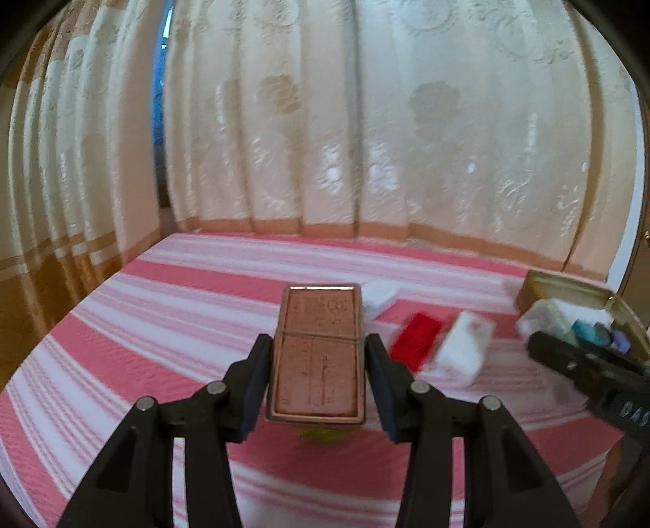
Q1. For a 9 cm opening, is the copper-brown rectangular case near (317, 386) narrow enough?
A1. yes

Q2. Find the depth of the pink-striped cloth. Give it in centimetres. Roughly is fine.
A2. 23 cm

